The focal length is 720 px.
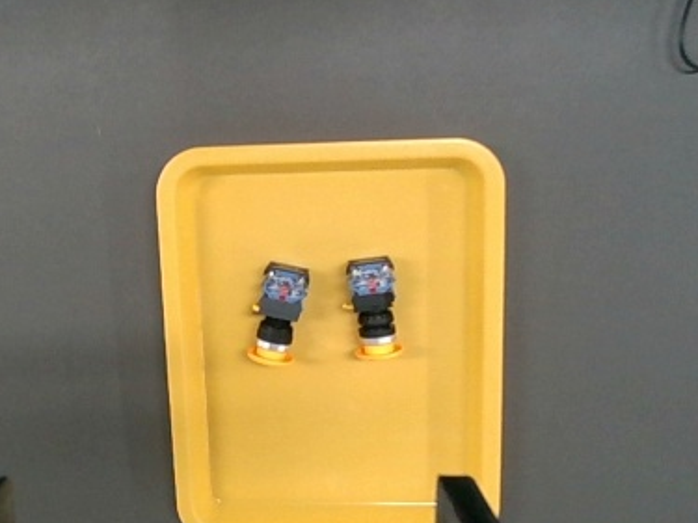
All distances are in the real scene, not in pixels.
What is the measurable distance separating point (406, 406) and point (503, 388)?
8.0cm

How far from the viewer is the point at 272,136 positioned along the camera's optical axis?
22.46 inches

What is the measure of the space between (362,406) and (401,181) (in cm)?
19.0

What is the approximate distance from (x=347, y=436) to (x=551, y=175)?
269 millimetres

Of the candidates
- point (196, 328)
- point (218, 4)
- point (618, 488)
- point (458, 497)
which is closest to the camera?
point (458, 497)

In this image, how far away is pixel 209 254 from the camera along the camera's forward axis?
0.582m

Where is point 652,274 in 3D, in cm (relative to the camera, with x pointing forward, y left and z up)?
(60.0, -23.7, -1.0)

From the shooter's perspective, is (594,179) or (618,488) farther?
(618,488)

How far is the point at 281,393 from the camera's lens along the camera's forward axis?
607 mm

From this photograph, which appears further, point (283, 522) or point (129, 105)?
point (283, 522)

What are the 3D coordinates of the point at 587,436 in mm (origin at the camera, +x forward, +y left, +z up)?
(623, -194, -144)

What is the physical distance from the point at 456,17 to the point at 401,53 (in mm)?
49

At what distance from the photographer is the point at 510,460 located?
62.5 cm

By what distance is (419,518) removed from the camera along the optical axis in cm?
62.1

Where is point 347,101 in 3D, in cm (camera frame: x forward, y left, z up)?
(56.7, 0.2, 12.6)

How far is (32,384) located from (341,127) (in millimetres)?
346

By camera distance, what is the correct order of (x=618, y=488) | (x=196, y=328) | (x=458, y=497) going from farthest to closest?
(x=618, y=488), (x=196, y=328), (x=458, y=497)

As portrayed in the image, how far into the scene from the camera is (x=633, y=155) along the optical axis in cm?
58.2

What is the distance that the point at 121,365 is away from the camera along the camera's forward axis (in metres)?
0.603

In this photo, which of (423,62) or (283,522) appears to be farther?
(283,522)

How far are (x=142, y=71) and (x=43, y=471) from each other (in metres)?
0.363

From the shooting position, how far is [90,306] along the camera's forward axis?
59.2 cm

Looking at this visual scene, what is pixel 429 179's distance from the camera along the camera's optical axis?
22.74 inches
